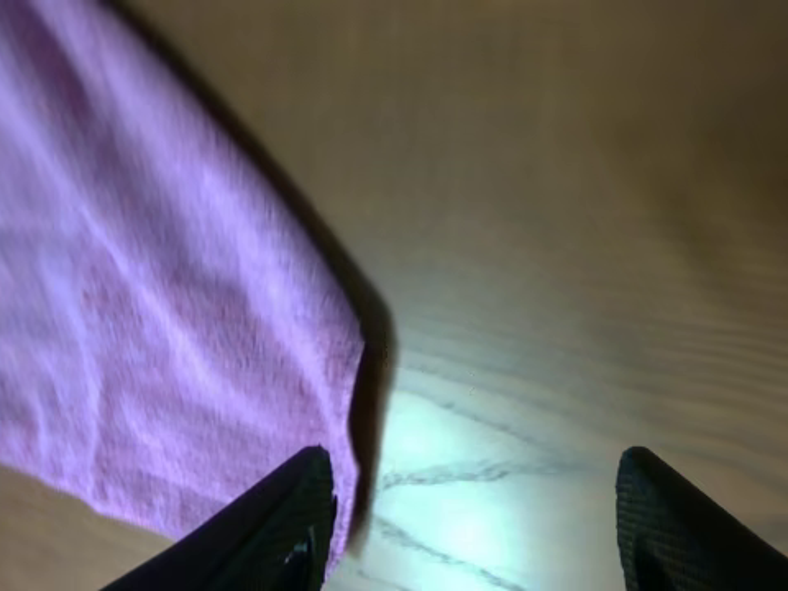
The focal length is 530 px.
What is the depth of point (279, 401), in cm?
24.6
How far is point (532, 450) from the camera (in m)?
0.21
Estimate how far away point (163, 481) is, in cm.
26.9
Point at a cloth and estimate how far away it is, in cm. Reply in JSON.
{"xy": [155, 335], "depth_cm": 26.5}
